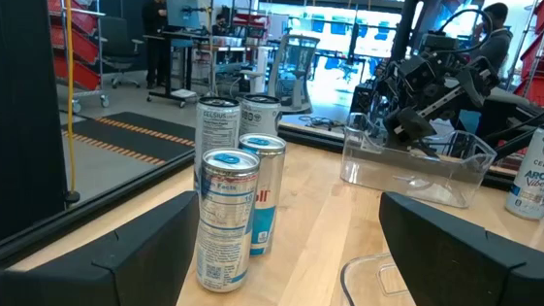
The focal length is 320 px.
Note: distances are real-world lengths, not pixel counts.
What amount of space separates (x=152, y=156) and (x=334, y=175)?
205.9cm

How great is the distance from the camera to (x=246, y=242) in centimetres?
30.8

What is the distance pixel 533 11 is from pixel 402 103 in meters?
2.827

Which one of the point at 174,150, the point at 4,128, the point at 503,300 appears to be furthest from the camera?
the point at 174,150

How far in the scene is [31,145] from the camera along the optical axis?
3.546ft

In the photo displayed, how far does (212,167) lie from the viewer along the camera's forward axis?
267mm

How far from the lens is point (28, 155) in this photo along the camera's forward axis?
1.070 meters

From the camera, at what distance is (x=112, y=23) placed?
357.6 cm

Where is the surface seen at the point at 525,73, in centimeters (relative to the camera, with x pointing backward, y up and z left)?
(-226.7, 57.7, -183.7)

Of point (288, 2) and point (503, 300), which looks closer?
point (503, 300)

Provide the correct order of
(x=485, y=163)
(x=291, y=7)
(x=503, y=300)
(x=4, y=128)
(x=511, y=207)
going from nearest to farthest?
(x=503, y=300) < (x=485, y=163) < (x=511, y=207) < (x=4, y=128) < (x=291, y=7)

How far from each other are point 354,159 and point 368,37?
11.105ft

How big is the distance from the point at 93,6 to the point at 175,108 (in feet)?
4.659

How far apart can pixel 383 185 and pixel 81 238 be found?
47.2 centimetres

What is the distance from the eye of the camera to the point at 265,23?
13.070 feet

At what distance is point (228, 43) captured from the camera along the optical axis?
3938mm

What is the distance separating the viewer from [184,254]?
8.9 centimetres

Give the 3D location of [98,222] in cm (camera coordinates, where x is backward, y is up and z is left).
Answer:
(-38.8, -8.7, 21.7)

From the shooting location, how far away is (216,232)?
0.952 ft

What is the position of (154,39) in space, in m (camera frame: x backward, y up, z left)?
(-3.740, 1.370, 1.416)
